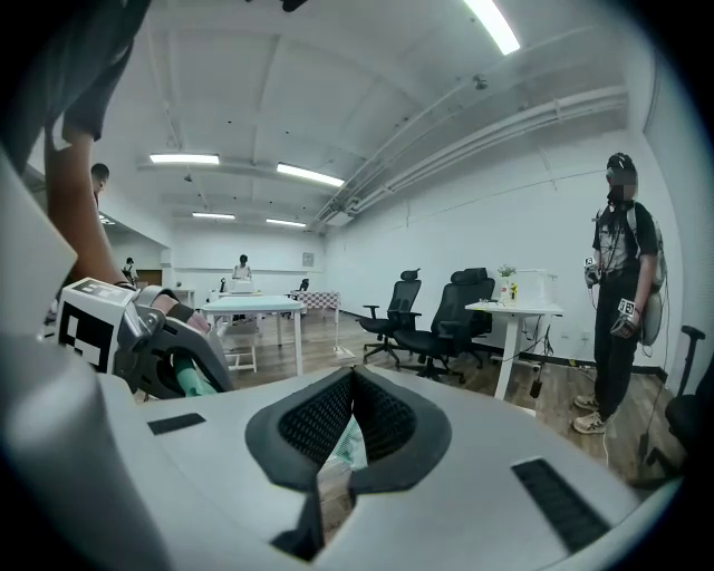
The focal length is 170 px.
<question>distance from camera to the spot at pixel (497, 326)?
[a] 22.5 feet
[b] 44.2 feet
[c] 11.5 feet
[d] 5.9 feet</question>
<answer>d</answer>
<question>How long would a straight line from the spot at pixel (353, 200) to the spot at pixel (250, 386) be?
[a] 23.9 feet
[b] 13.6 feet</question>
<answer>b</answer>
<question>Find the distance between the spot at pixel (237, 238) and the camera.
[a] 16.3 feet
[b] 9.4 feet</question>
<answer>a</answer>
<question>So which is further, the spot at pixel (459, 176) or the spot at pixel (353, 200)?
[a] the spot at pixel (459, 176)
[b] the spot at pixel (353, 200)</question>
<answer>b</answer>
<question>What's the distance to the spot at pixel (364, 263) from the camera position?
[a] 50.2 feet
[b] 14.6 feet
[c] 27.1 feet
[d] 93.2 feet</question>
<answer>b</answer>
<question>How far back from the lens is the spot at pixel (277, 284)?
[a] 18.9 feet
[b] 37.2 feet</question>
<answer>a</answer>
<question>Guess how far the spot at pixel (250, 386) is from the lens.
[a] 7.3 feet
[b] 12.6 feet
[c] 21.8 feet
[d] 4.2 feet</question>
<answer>d</answer>
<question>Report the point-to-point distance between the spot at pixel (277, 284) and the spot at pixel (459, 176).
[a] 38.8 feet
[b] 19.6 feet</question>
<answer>b</answer>
